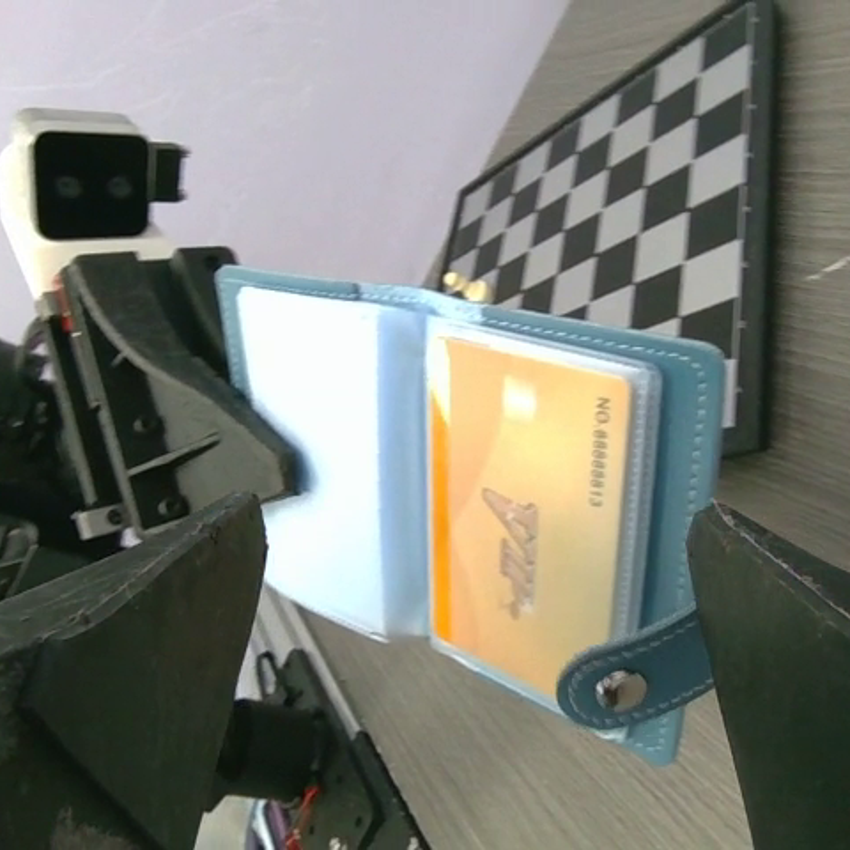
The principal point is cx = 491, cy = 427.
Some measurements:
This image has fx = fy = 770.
Q: Provide the 3D position vector of the tan credit card in the camera's frame, axes x forward, y left, z up, in cm.
A: (16.7, -0.9, 0.3)
